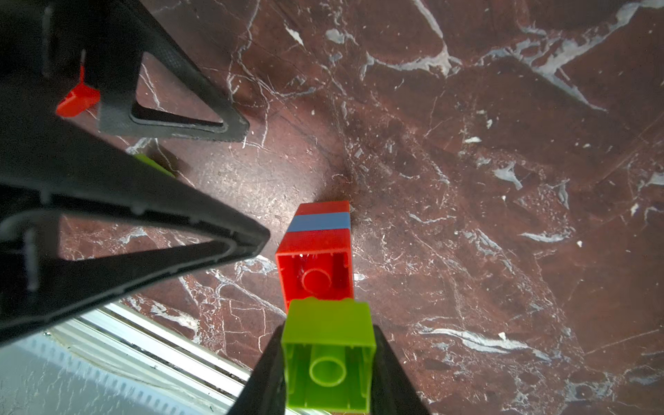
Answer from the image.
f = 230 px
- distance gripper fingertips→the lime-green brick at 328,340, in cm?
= 1.9
